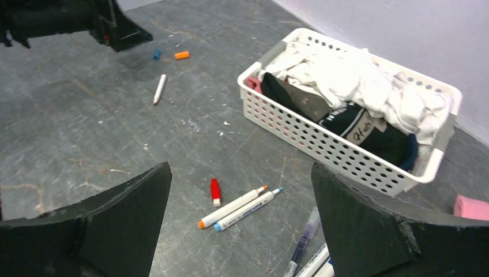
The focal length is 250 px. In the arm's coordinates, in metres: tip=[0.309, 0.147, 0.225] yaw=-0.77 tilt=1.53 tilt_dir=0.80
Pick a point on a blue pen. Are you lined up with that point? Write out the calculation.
Blue pen: at (313, 221)
Spot straight below the gripper: (235, 252)
Offset right in the picture: about 0.105 m
Offset up in the picture: about 0.038 m
Picture right, in the arm's axes = (cos(yaw), sin(yaw)) = (cos(-0.77), sin(-0.77)) = (0.718, -0.696)
Picture up, in the arm's axes = (-sin(yaw), cos(yaw)) = (0.696, 0.718)
Move = offset right * picture right + offset up * picture up = 0.105 * (0.718, -0.696) + 0.038 * (0.696, 0.718) = (0.102, -0.046) m
New position = tip + move = (0.309, 0.147) + (0.102, -0.046) = (0.411, 0.101) m
Distance to move = sqrt(0.102^2 + (-0.046)^2) = 0.112 m
Lined up (within 0.02 m)? 0.112 >= 0.02, so no
